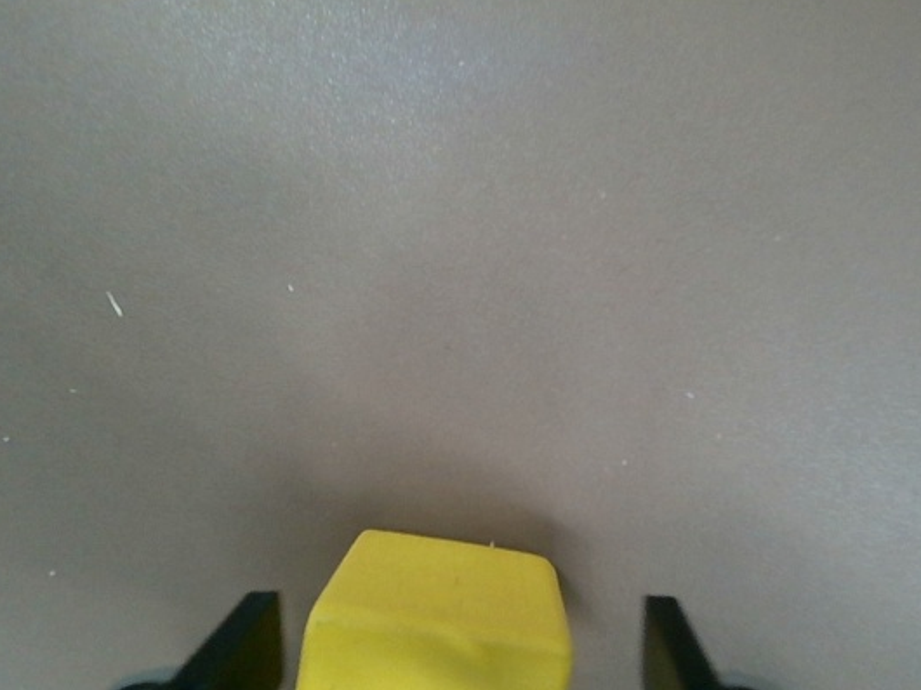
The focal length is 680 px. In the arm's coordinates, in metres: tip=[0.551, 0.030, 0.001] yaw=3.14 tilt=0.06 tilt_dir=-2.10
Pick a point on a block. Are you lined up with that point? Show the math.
Block: at (430, 663)
Where the gripper would land: (469, 617)
Gap right in the image ≈ -0.005 m
Gap up in the image ≈ 0.012 m (measured parallel to the ground, though from here the point appears below the landing spot)
Image right, in the arm's axes = (cos(yaw), sin(yaw)) = (cos(3.14), sin(3.14)) = (-1.000, 0.002)
Image up, in the arm's axes = (-sin(yaw), cos(yaw)) = (-0.002, -1.000)
Move = gap right · image right + gap up · image up = -0.005 · (-1.000, 0.002) + 0.012 · (-0.002, -1.000) = (0.005, -0.012) m
Goal = tip + move = (0.551, 0.030) + (0.005, -0.012) = (0.556, 0.018) m
Distance to move = √(0.005² + (-0.012)²) = 0.013 m
Lined up (within 0.02 m)? 0.013 < 0.02, so yes
